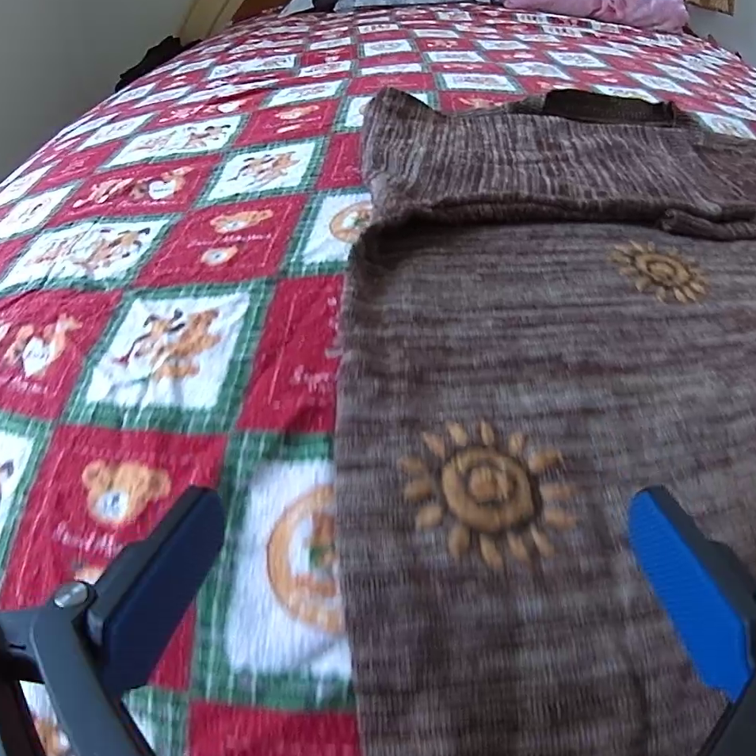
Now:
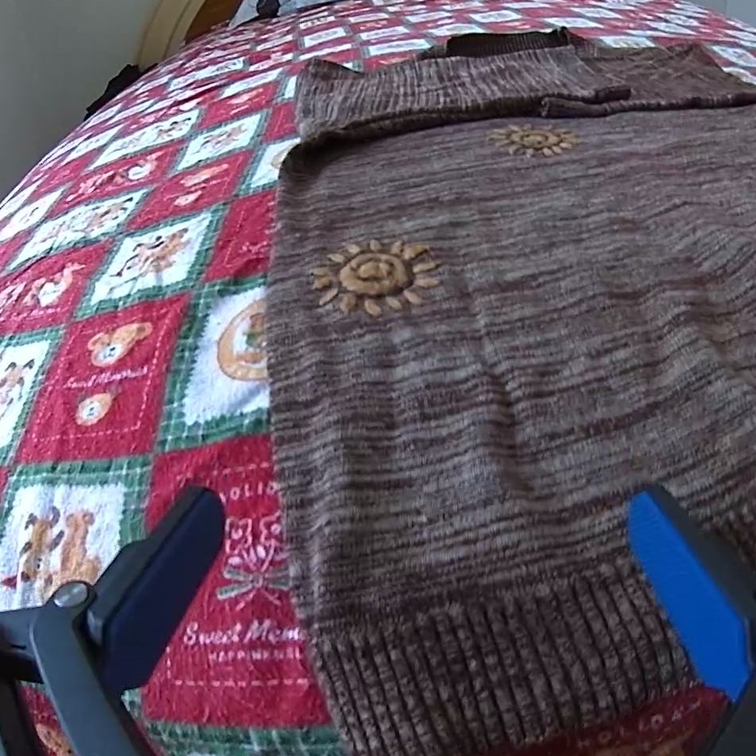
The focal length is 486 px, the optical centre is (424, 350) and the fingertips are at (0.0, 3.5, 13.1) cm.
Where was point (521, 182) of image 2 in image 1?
[656, 345]
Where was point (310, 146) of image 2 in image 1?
[389, 226]
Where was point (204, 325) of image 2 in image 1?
[245, 508]
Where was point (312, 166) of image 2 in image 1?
[389, 253]
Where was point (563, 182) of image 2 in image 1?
[702, 353]
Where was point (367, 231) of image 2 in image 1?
[472, 401]
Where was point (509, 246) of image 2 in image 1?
[653, 463]
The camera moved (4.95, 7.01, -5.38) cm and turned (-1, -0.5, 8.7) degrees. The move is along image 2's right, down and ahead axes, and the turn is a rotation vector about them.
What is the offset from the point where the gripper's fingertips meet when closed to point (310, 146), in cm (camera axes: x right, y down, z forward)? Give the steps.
Same point in image 1: (389, 226)
Lens distortion: too large to triangulate
Depth ≈ 29.3 cm
Right of the camera ≈ -7.5 cm
Down from the camera ≈ -13.5 cm
From the fingertips = (right, down, depth) - fingertips = (-7.5, -13.5, 29.3) - (0.0, 3.5, 13.1) = (-7.5, -17.0, 16.2) cm
If I closed now, would that point be between the fingertips? no
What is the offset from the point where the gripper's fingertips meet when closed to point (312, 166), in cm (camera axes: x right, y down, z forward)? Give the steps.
Same point in image 1: (389, 253)
Lens distortion: too large to triangulate
Depth ≈ 29.6 cm
Right of the camera ≈ -7.3 cm
Down from the camera ≈ -12.1 cm
From the fingertips = (right, down, depth) - fingertips = (-7.3, -12.1, 29.6) - (0.0, 3.5, 13.1) = (-7.3, -15.6, 16.5) cm
If I closed now, would that point be between the fingertips? no
